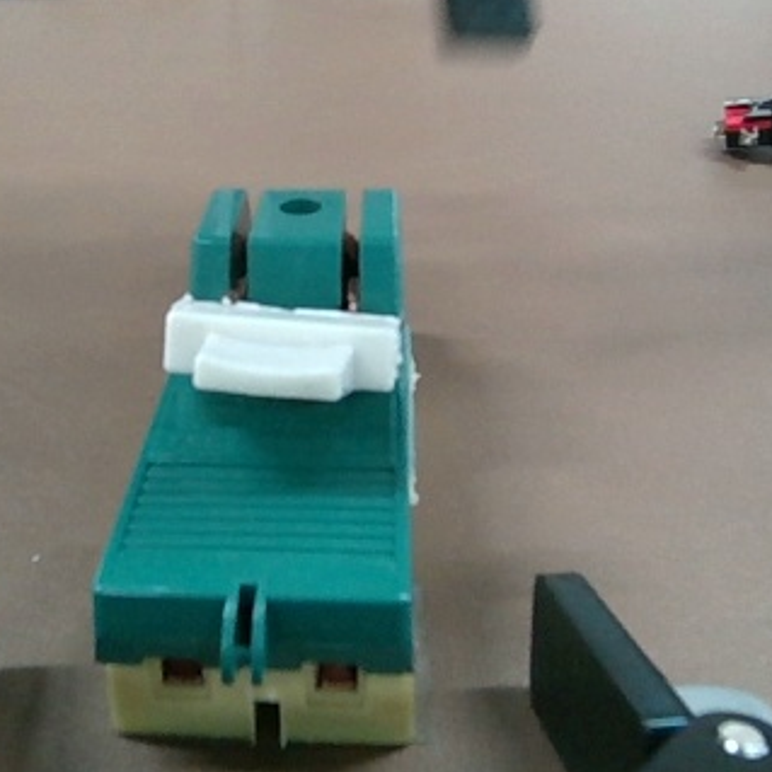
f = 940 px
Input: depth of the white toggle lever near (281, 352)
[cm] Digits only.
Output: 15.6
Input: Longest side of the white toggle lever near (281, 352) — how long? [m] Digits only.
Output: 0.041
